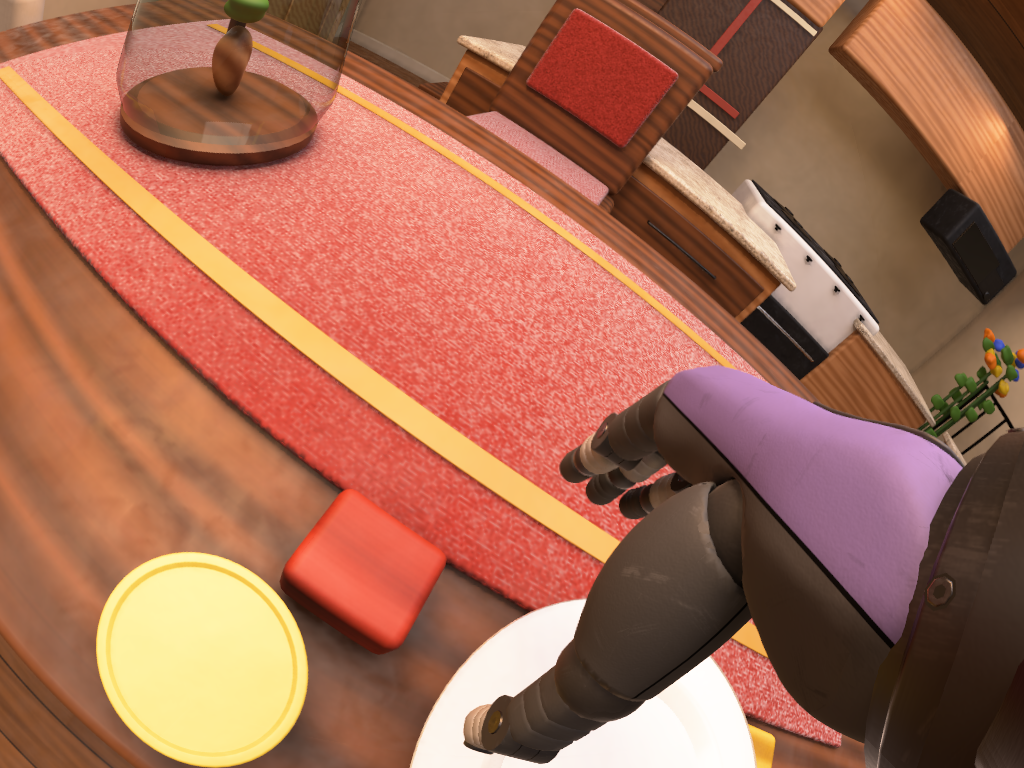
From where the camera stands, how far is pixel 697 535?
0.073 m

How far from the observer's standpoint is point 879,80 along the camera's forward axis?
1700 millimetres

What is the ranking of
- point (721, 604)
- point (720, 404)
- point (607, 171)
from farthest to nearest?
1. point (607, 171)
2. point (720, 404)
3. point (721, 604)

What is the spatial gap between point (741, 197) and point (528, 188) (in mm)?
2047

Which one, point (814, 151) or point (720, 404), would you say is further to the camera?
point (814, 151)

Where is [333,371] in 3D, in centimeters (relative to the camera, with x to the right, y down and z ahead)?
(-13.0, -0.9, 33.0)

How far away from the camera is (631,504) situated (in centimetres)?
19.7

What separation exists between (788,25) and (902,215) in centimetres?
194.0

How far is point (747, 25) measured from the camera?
1.864 metres

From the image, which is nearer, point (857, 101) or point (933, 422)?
point (933, 422)

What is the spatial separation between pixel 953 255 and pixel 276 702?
128.89 inches

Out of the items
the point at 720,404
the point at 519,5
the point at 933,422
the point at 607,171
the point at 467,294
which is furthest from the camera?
the point at 519,5

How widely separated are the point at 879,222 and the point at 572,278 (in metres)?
3.780

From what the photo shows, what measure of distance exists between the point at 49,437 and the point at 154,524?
0.095 meters

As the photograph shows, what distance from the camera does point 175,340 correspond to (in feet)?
0.899

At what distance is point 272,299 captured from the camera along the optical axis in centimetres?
33.7

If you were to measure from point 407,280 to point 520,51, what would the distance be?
6.495 feet

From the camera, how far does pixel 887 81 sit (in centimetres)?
168.0

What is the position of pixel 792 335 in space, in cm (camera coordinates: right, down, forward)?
(147.3, -25.5, 218.9)

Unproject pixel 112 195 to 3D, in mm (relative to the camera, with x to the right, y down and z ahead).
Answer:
(-367, -173, 303)

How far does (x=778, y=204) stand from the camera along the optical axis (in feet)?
7.167

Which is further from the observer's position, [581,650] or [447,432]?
[447,432]

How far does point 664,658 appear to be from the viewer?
74 mm
